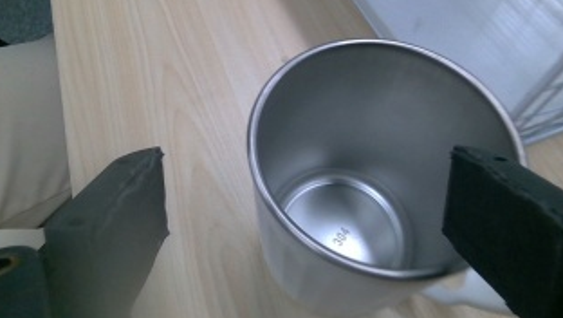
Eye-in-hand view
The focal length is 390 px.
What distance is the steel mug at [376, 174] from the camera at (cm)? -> Depth: 19.9 cm.
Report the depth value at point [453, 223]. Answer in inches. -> The depth is 3.8 in.
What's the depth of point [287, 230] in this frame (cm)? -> Roughly 10.9 cm.
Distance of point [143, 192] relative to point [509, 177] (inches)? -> Around 2.9 in.
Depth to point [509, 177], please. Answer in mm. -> It's 79 mm away.
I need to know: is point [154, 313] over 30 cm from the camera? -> No
